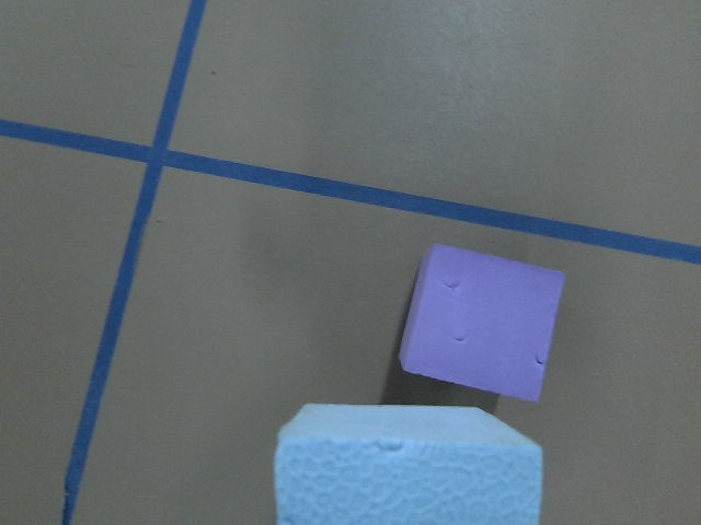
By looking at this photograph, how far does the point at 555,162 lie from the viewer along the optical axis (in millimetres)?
283

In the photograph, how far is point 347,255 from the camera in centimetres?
28.5

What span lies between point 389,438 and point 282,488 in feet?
0.077

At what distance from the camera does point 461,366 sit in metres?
0.211

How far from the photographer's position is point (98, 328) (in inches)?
11.41

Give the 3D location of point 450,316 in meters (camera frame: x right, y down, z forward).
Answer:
(0.042, 0.024, 0.214)

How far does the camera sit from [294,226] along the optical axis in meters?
0.288

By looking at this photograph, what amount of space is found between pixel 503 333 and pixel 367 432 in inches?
4.81

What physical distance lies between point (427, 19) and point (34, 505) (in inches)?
14.09

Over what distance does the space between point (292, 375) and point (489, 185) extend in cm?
15.3

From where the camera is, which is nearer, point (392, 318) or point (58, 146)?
point (392, 318)

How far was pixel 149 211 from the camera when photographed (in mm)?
295

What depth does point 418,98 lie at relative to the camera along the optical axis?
0.291 metres

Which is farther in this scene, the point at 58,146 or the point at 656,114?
the point at 58,146

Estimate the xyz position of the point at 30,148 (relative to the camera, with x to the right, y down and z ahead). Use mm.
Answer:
(-193, -68, 304)

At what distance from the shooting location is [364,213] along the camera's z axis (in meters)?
0.287

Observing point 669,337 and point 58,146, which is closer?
point 669,337

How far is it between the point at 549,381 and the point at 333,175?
164 mm

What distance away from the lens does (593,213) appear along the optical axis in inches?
10.98

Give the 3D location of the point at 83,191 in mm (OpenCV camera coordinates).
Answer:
(-158, -41, 299)

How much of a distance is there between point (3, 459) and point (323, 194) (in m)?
0.237
